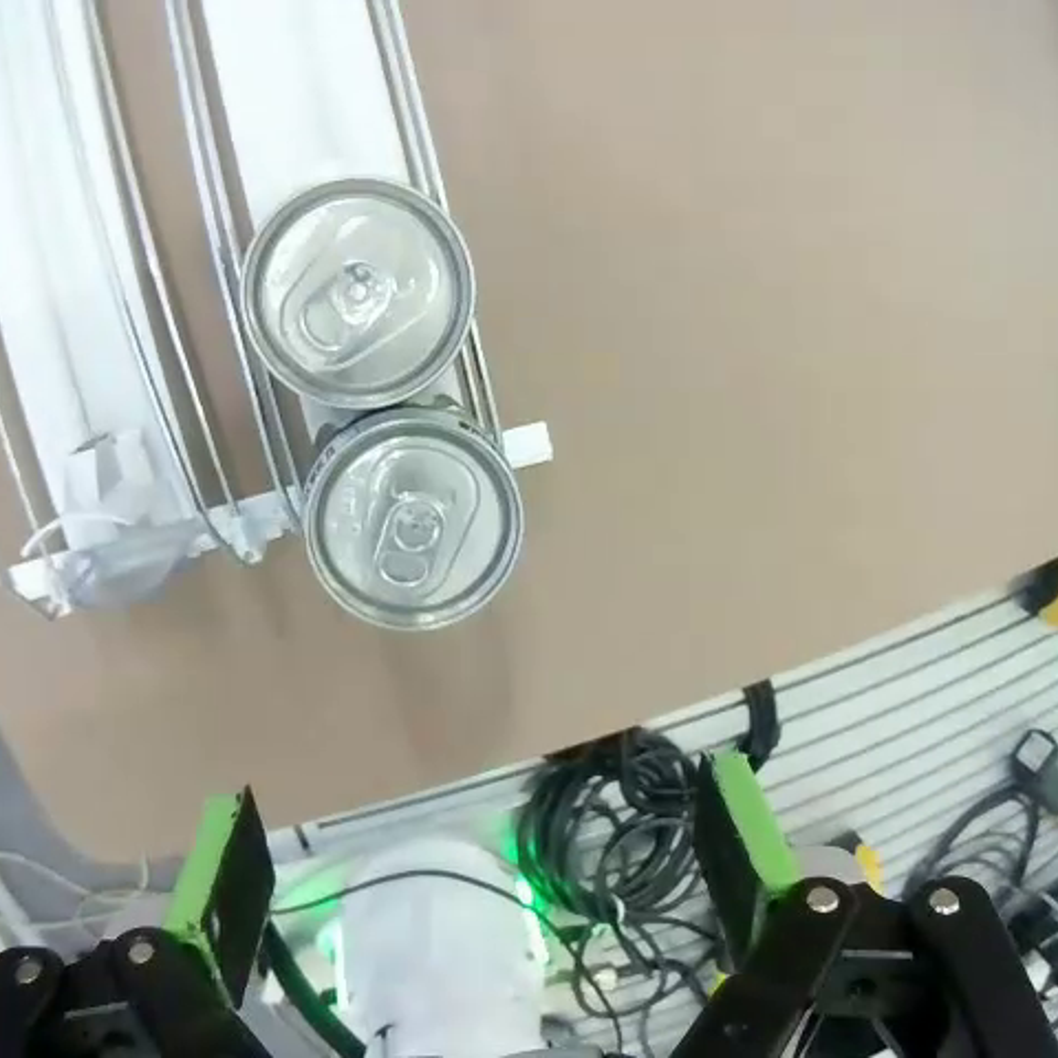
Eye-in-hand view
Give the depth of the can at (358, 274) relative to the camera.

0.175 m.

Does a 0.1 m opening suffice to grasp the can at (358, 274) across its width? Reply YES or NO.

YES.

